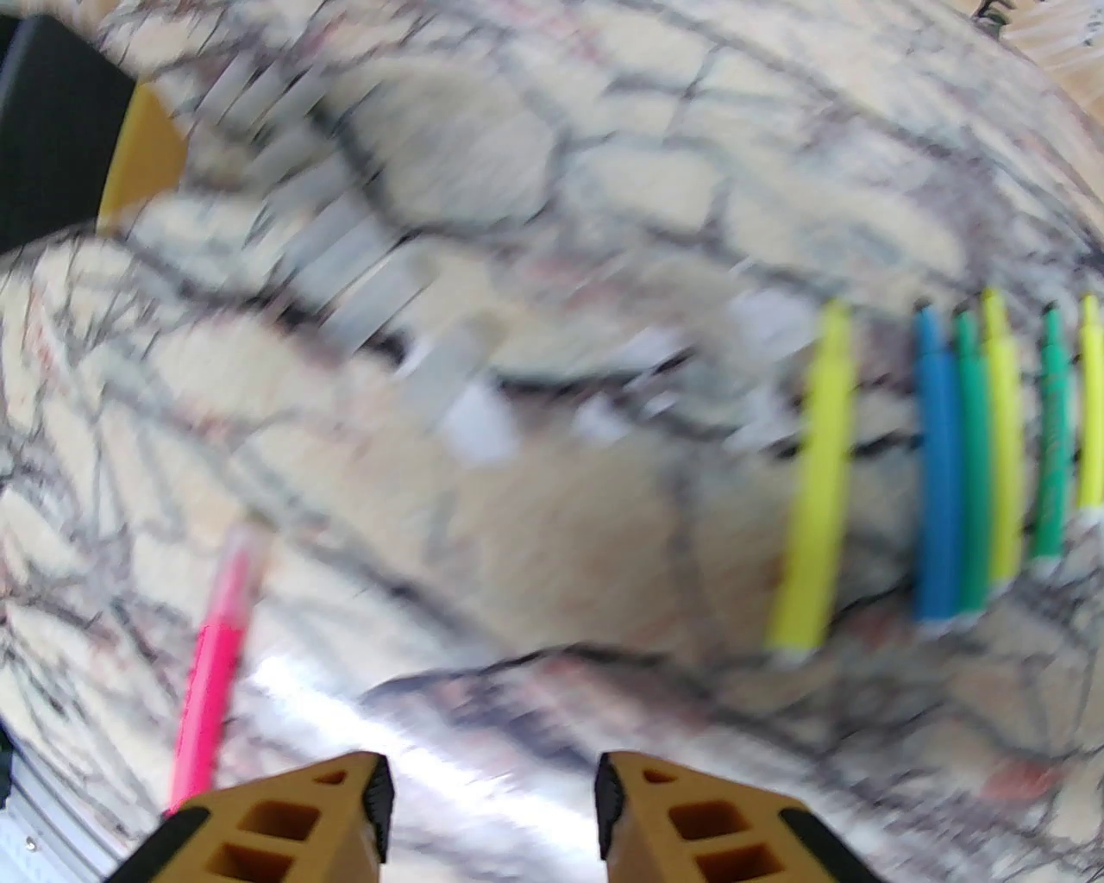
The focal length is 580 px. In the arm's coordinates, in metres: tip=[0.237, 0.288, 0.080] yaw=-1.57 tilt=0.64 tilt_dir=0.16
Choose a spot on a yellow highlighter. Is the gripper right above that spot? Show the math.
Yellow highlighter: pixel (806, 593)
Spot straight below the gripper: (538, 647)
Offset right in the image ≈ 0.083 m
Offset up in the image ≈ 0.013 m
Image right, in the arm's axes = (cos(yaw), sin(yaw)) = (cos(-1.57), sin(-1.57)) = (0.001, -1.000)
Image up, in the arm's axes = (-sin(yaw), cos(yaw)) = (1.000, 0.001)
Move = offset right × image right + offset up × image up = 0.083 × (0.001, -1.000) + 0.013 × (1.000, 0.001) = (0.013, -0.083) m
New position = tip + move = (0.237, 0.288) + (0.013, -0.083) = (0.250, 0.205) m
Distance to move = √(0.013² + (-0.083)²) = 0.084 m
Lined up (within 0.02 m)? 0.084 ≥ 0.02, so no
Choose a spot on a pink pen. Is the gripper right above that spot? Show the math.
Pink pen: pixel (220, 639)
Spot straight below the gripper: (538, 647)
Offset right in the image ≈ -0.108 m
Offset up in the image ≈ -0.003 m
Image right, in the arm's axes = (cos(yaw), sin(yaw)) = (cos(-1.57), sin(-1.57)) = (0.001, -1.000)
Image up, in the arm's axes = (-sin(yaw), cos(yaw)) = (1.000, 0.001)
Move = offset right × image right + offset up × image up = -0.108 × (0.001, -1.000) + (-0.003) × (1.000, 0.001) = (-0.003, 0.108) m
New position = tip + move = (0.237, 0.288) + (-0.003, 0.108) = (0.234, 0.396) m
Distance to move = √((-0.003)² + 0.108²) = 0.108 m
Lined up (within 0.02 m)? 0.108 ≥ 0.02, so no
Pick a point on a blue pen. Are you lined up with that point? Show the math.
Blue pen: pixel (941, 418)
Spot straight below the gripper: (538, 647)
Offset right in the image ≈ 0.143 m
Offset up in the image ≈ 0.066 m
Image right, in the arm's axes = (cos(yaw), sin(yaw)) = (cos(-1.57), sin(-1.57)) = (0.001, -1.000)
Image up, in the arm's axes = (-sin(yaw), cos(yaw)) = (1.000, 0.001)
Move = offset right × image right + offset up × image up = 0.143 × (0.001, -1.000) + 0.066 × (1.000, 0.001) = (0.066, -0.143) m
New position = tip + move = (0.237, 0.288) + (0.066, -0.143) = (0.303, 0.145) m
Distance to move = √(0.066² + (-0.143)²) = 0.157 m
Lined up (within 0.02 m)? 0.157 ≥ 0.02, so no
